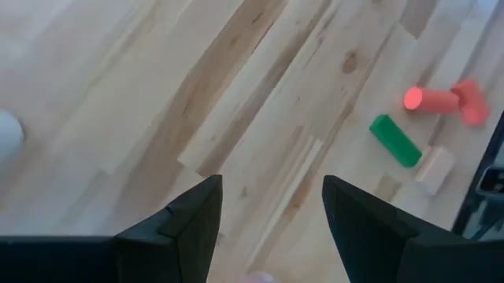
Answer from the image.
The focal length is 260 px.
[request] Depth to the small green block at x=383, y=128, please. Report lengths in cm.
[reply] 32.4
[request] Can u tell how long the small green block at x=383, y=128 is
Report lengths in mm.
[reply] 80
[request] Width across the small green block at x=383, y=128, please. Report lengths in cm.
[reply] 2.8
